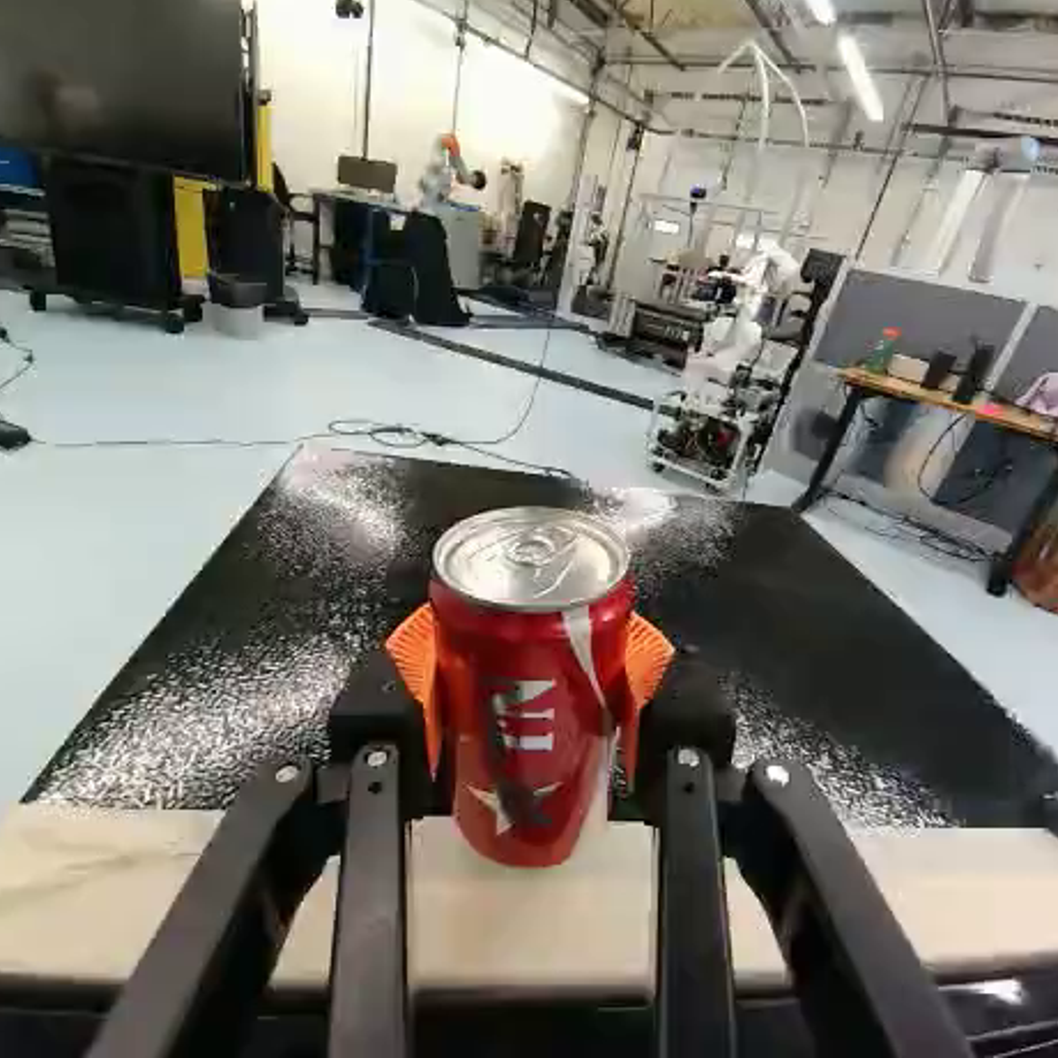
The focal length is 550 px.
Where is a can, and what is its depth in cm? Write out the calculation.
Location: (523, 723)
Endpoints: (440, 687), (626, 687)
Size in the image = 626 - 440 = 186 px
Real size ≈ 5.3 cm
Distance = focal length * real size / size in the image = 550 * 5.3 / 186 = 15.7 cm
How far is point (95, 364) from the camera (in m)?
2.839
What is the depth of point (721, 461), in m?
2.895
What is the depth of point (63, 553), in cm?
149.6
